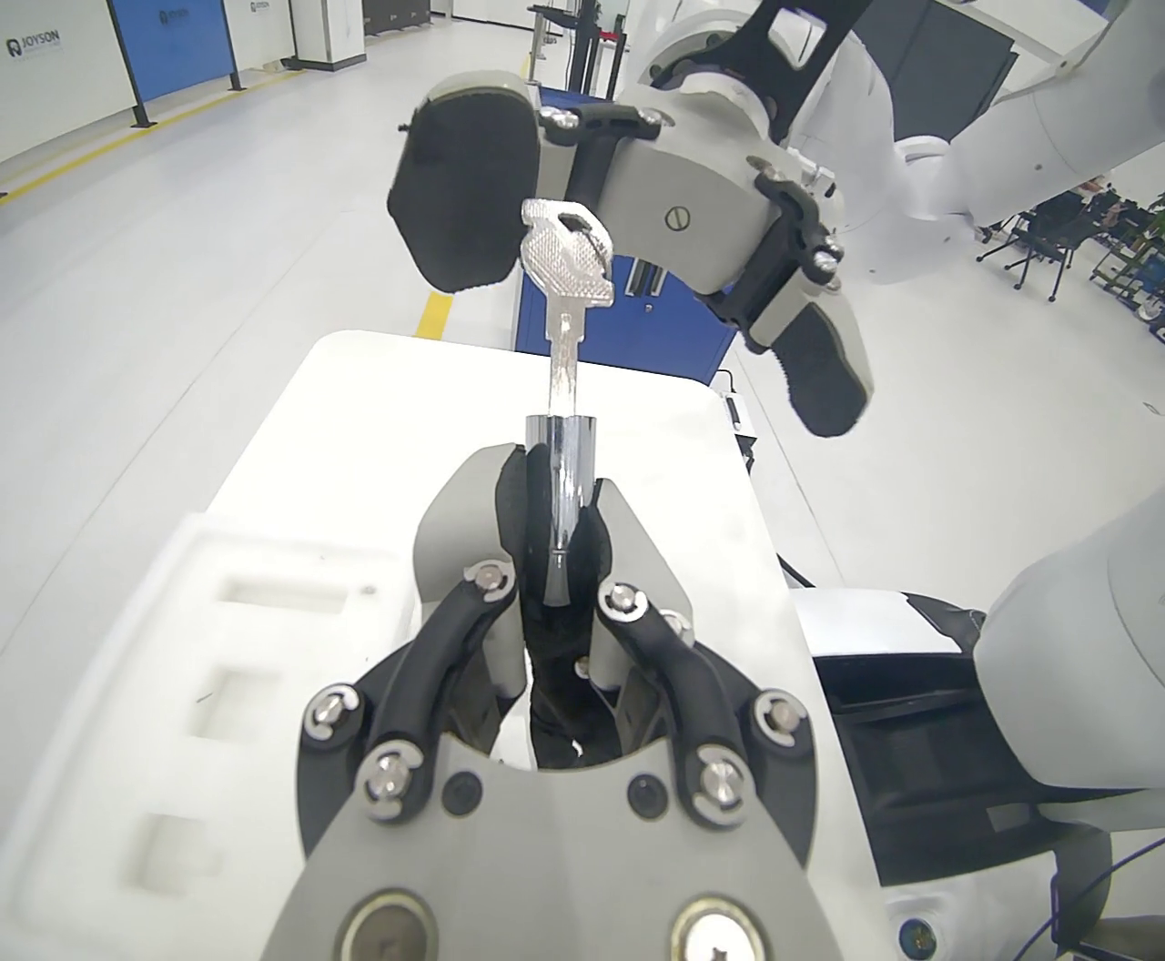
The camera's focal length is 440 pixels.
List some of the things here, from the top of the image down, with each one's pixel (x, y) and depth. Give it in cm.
1. blue metal cabinet: [671, 332]; 121.0 cm
2. white foam tray: [157, 821]; 23.9 cm

